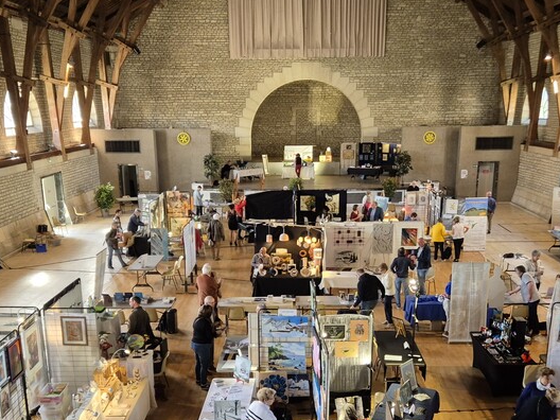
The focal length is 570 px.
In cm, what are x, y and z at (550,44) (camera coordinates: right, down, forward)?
(866, -529, 1842)

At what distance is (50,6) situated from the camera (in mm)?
16424

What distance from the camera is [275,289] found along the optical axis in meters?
10.7

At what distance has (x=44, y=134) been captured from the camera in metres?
19.8

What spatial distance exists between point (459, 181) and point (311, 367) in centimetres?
1717

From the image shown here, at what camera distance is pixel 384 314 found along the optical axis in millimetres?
10525

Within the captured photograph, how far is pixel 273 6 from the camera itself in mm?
23984

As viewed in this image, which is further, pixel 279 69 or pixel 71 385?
pixel 279 69

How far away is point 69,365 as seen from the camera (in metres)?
7.31

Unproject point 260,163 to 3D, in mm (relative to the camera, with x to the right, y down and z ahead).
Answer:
(-874, -2055, 25914)

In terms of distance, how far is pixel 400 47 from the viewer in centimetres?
2431

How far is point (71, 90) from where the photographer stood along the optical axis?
21489 millimetres

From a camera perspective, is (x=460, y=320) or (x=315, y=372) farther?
(x=460, y=320)

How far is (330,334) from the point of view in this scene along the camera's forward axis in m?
7.12

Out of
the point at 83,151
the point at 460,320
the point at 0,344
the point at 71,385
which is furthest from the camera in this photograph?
the point at 83,151

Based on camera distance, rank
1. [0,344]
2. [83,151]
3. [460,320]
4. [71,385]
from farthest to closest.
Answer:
1. [83,151]
2. [460,320]
3. [71,385]
4. [0,344]

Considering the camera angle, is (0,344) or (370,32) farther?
(370,32)

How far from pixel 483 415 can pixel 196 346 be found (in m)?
3.87

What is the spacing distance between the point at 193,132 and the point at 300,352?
59.4 feet

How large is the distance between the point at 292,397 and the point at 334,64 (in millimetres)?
19219

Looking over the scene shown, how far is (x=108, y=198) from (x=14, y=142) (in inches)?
151

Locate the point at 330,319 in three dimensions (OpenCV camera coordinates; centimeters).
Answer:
(64, 139, 714)

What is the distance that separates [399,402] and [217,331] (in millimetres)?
4206
